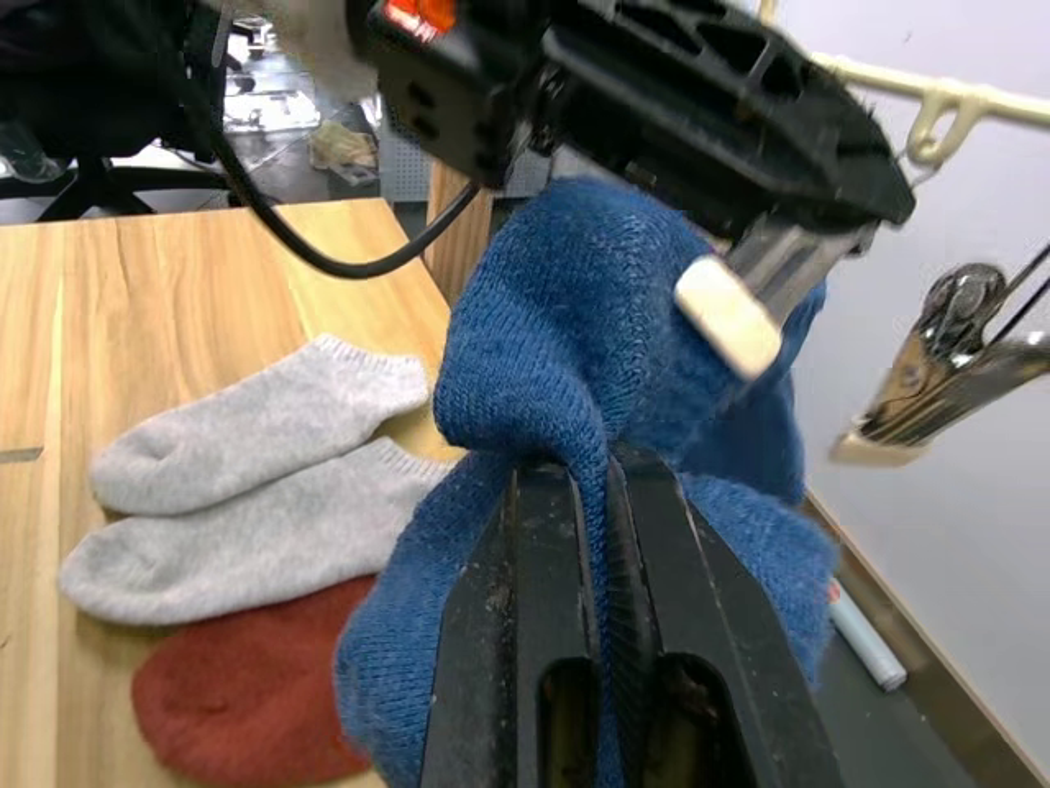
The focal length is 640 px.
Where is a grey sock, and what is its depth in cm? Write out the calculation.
Position in the image: (315, 406)
Edge pixels: (104, 504), (411, 356)
Apparent size = sqrt((411 - 104)^2 + (504 - 356)^2) = 341 px
True size ≈ 18.2 cm
Depth = focal length * true size / apparent size = 640 * 18.2 / 341 = 34.2 cm
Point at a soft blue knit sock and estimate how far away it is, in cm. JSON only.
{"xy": [575, 353], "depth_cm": 10.4}
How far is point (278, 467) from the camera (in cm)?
32.4
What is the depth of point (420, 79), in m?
0.12
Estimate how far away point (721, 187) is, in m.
0.11
